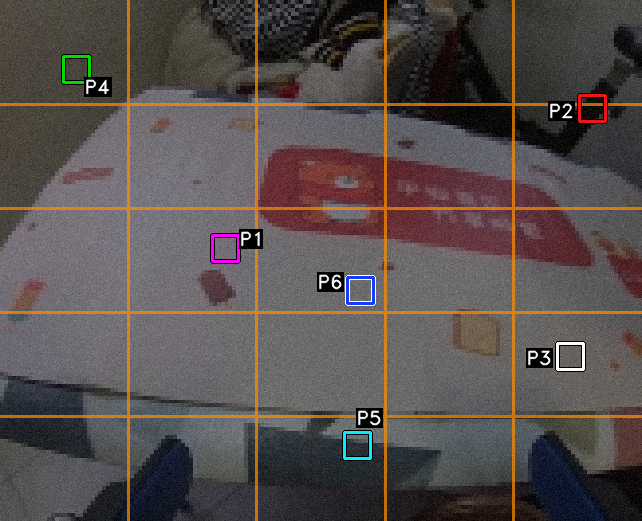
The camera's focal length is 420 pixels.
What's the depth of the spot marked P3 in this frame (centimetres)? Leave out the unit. 29.6
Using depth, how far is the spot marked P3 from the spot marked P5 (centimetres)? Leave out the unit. 20.1
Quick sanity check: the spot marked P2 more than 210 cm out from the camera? No
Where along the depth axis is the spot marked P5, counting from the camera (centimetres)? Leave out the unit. 22.9
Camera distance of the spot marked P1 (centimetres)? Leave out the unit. 34.4
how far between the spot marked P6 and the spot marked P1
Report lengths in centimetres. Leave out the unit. 11.7
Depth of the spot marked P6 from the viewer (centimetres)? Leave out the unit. 32.5
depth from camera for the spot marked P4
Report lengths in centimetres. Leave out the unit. 83.0
